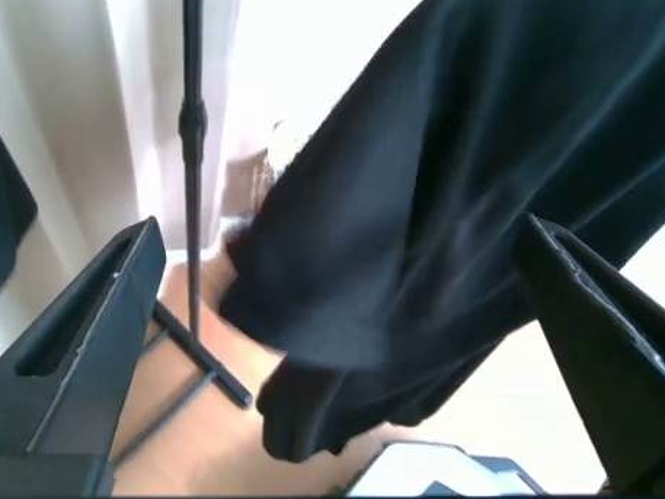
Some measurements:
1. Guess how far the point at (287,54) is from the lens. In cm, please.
Approximately 101.9 centimetres
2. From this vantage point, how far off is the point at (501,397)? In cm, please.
Approximately 135.3 centimetres
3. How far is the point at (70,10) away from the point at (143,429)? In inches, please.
Approximately 35.0 inches
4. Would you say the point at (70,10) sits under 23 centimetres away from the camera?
No
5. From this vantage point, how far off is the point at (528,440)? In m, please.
Approximately 1.308 metres
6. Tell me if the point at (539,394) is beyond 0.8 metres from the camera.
Yes
